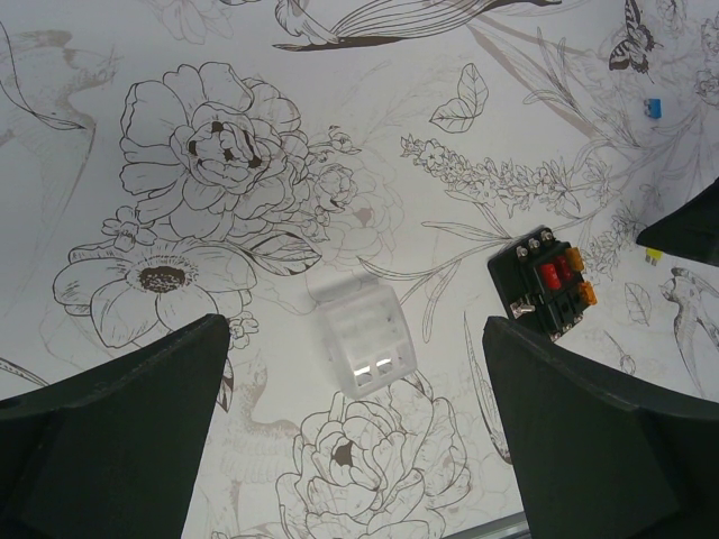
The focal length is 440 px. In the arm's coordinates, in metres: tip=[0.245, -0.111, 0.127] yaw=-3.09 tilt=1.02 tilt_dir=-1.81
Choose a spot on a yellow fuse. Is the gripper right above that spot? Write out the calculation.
Yellow fuse: at (573, 255)
Spot straight below the gripper: (264, 315)
Gap right in the image ≈ 0.228 m
Gap up in the image ≈ 0.044 m
Image right, in the arm's axes = (cos(yaw), sin(yaw)) = (cos(-3.09), sin(-3.09)) = (-0.999, -0.052)
Image up, in the arm's axes = (-sin(yaw), cos(yaw)) = (0.052, -0.999)
Move = gap right × image right + gap up × image up = 0.228 × (-0.999, -0.052) + 0.044 × (0.052, -0.999) = (-0.225, -0.056) m
Target = tip + move = (0.245, -0.111) + (-0.225, -0.056) = (0.020, -0.167) m
Distance to move = √((-0.225)² + (-0.056)²) = 0.232 m
Lined up (within 0.02 m)? 0.232 ≥ 0.02, so no
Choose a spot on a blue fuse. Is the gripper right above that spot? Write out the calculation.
Blue fuse: at (653, 106)
Spot straight below the gripper: (264, 315)
Gap right in the image ≈ 0.375 m
Gap up in the image ≈ 0.201 m
Image right, in the arm's axes = (cos(yaw), sin(yaw)) = (cos(-3.09), sin(-3.09)) = (-0.999, -0.052)
Image up, in the arm's axes = (-sin(yaw), cos(yaw)) = (0.052, -0.999)
Move = gap right × image right + gap up × image up = 0.375 × (-0.999, -0.052) + 0.201 × (0.052, -0.999) = (-0.364, -0.220) m
Target = tip + move = (0.245, -0.111) + (-0.364, -0.220) = (-0.119, -0.331) m
Distance to move = √((-0.364)² + (-0.220)²) = 0.425 m
Lined up (within 0.02 m)? 0.425 ≥ 0.02, so no
